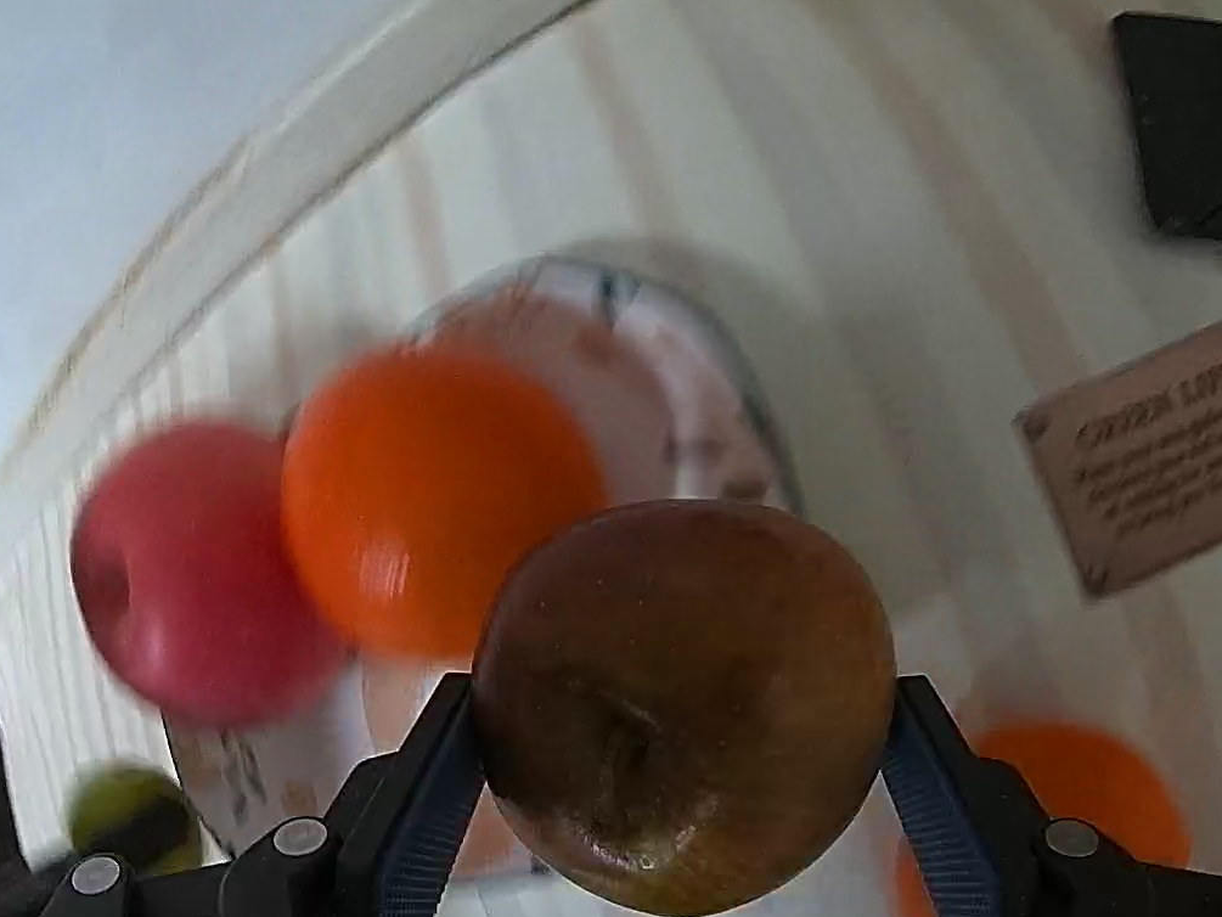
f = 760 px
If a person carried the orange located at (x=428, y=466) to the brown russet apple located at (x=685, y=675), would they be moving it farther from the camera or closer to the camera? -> closer
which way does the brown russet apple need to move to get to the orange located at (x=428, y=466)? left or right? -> left
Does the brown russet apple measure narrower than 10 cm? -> yes
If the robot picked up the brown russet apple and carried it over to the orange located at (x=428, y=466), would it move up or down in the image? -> up
